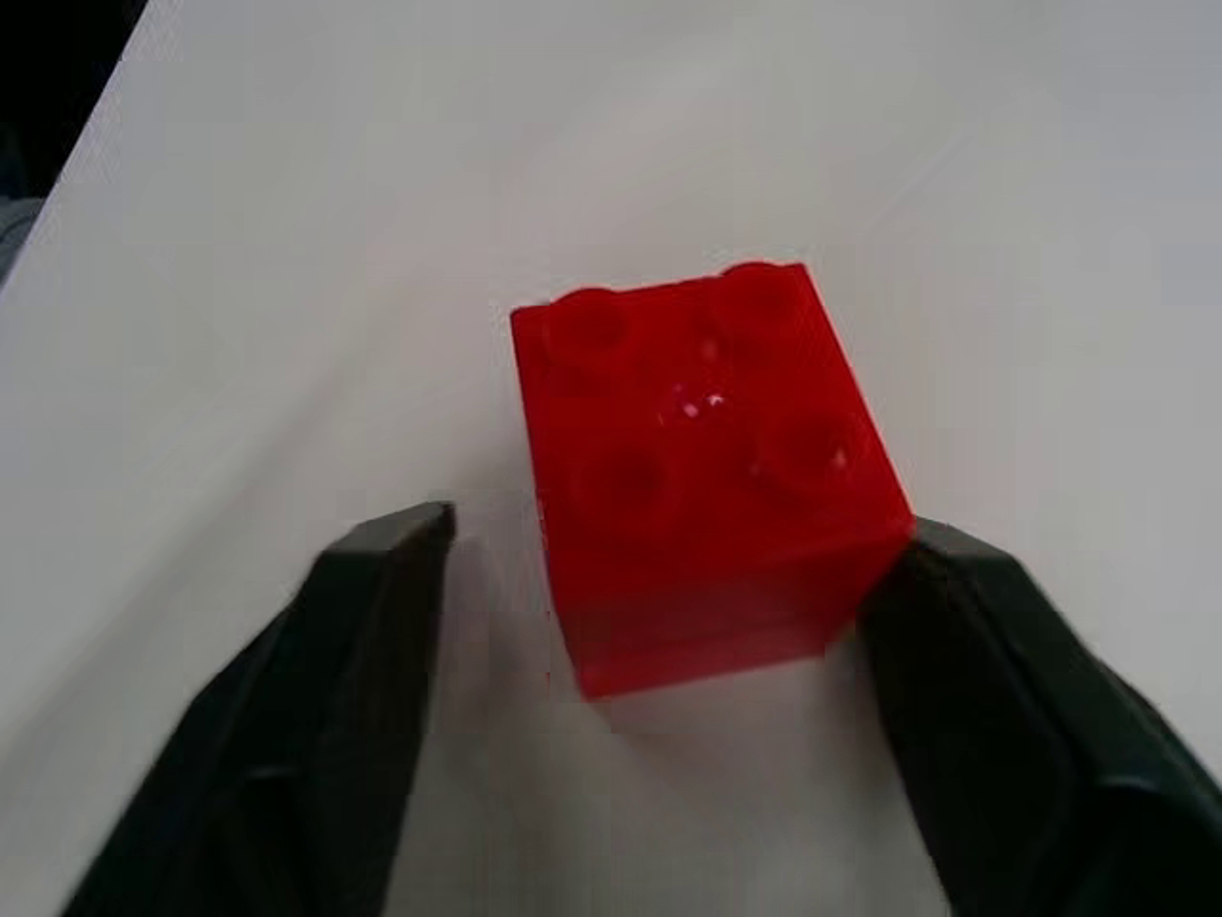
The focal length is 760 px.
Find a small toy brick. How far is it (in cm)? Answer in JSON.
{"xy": [722, 507], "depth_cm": 7.0}
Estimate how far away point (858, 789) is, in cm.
8.7
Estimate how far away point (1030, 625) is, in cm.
6.7
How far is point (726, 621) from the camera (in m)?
0.080
